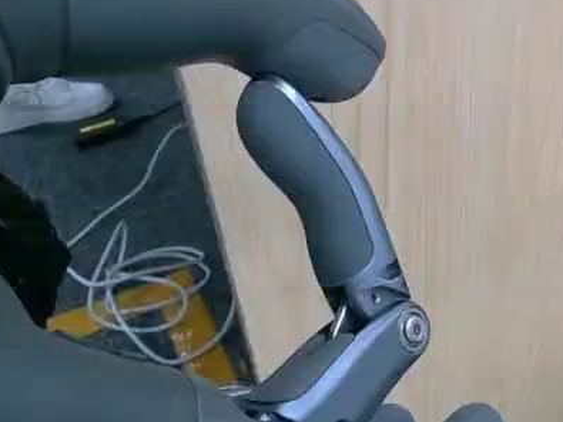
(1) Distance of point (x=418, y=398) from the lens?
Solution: I'd say 41.8 cm.
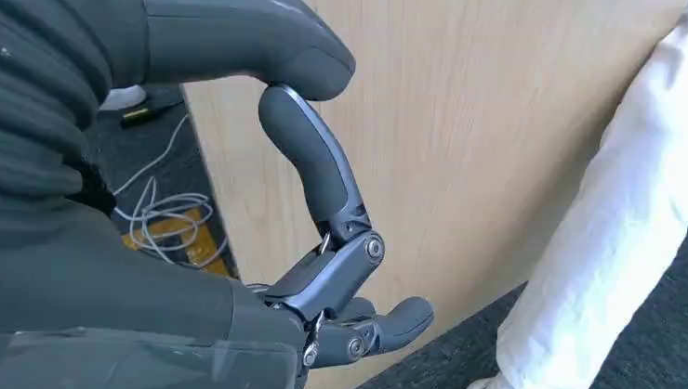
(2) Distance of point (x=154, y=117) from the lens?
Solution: I'd say 110.4 cm.
